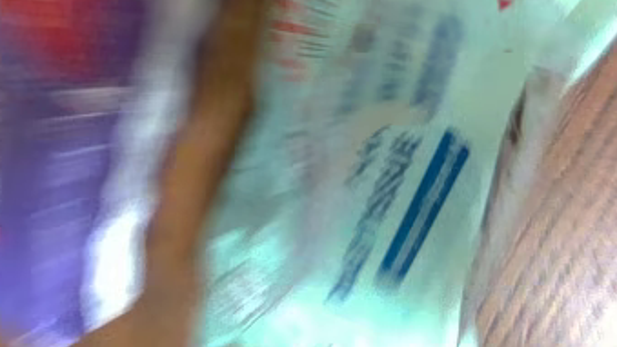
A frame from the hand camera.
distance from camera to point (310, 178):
17.8 cm
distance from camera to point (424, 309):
17.9 cm
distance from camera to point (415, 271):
17.7 cm
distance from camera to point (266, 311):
19.1 cm
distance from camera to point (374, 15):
16.4 cm
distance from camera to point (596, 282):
16.7 cm
